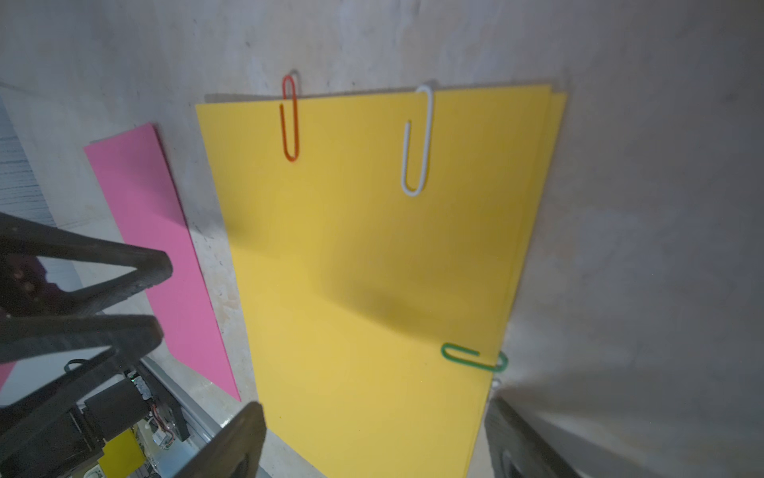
Input: Going 1 centimeter along the direction the fingers point: short of the yellow document at pixel (372, 269) still? Reply YES or NO.
Output: YES
Input: Homework: in the wrist camera image, how far above or below the gripper axis is the yellow document at pixel (372, 269) (cm)? Roughly is fine.
Output: Should be 4 centimeters up.
